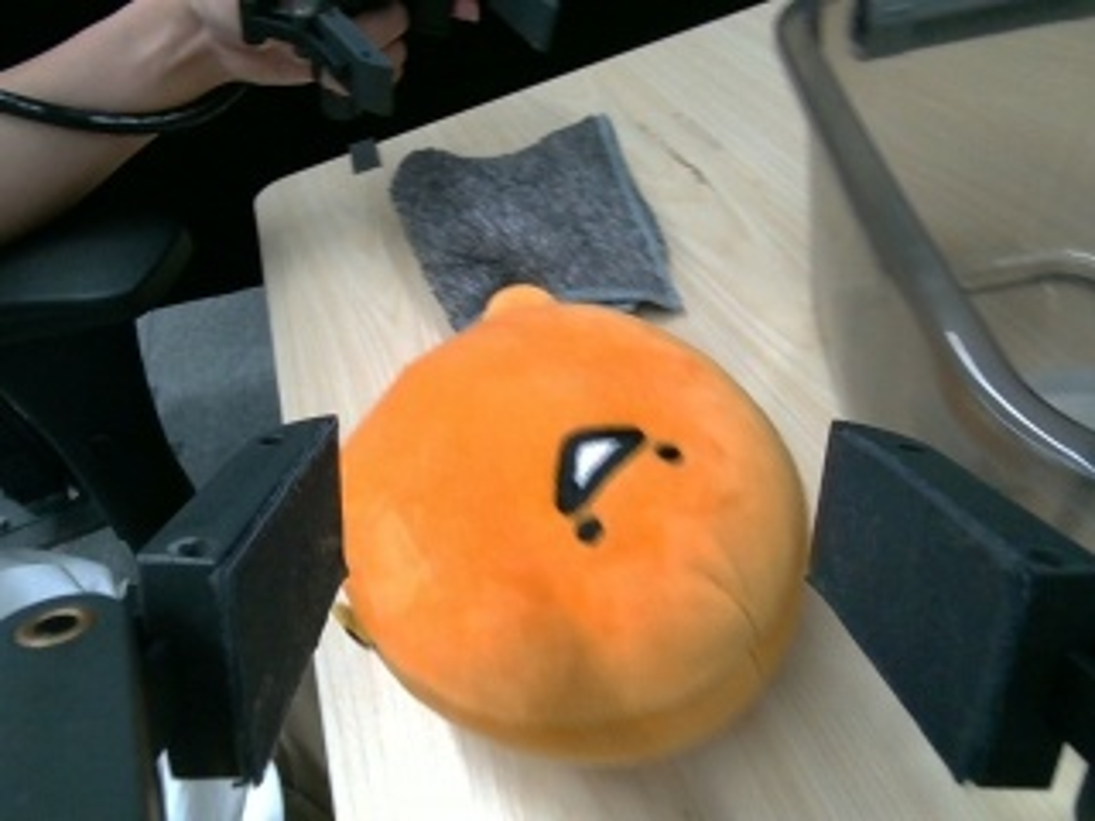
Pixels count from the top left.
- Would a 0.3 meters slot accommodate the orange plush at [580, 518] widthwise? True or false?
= True.
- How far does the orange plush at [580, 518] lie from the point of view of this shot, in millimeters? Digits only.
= 167
